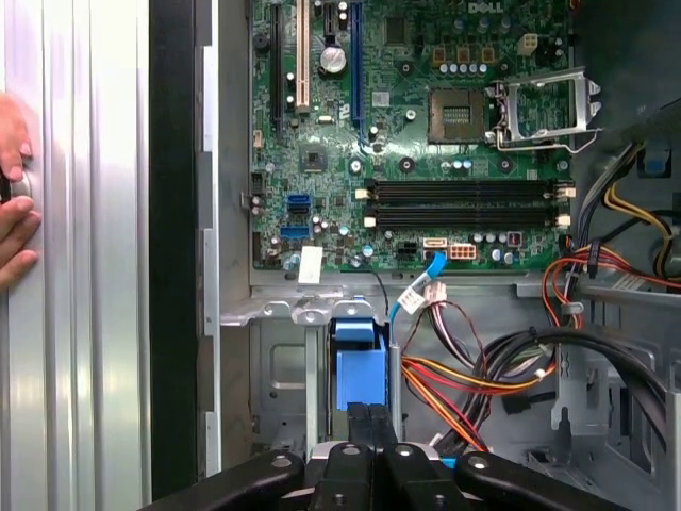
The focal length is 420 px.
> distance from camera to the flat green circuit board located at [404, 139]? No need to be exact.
32 cm
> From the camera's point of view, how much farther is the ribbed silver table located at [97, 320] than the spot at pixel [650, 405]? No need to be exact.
13 cm
